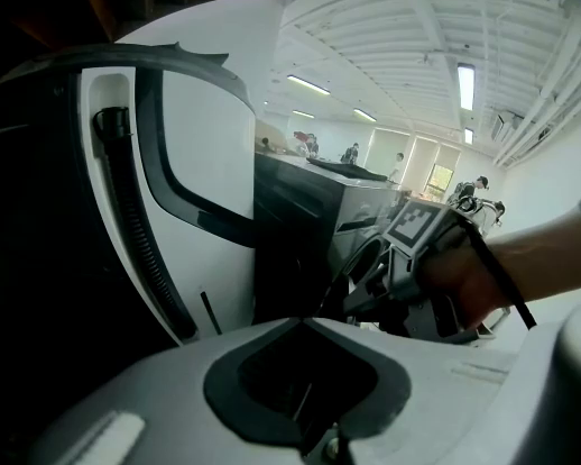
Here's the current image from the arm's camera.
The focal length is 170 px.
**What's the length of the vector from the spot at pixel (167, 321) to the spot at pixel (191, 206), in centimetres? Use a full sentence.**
A string stretched from the spot at pixel (167, 321) to the spot at pixel (191, 206) would measure 25.9 centimetres.

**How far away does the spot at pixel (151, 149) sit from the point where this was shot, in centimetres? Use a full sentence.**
The camera sees the spot at pixel (151, 149) at a depth of 18.9 centimetres.

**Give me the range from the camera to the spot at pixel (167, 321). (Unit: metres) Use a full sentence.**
The camera sees the spot at pixel (167, 321) at a depth of 0.299 metres.

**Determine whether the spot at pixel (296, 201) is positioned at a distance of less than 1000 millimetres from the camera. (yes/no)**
Yes.

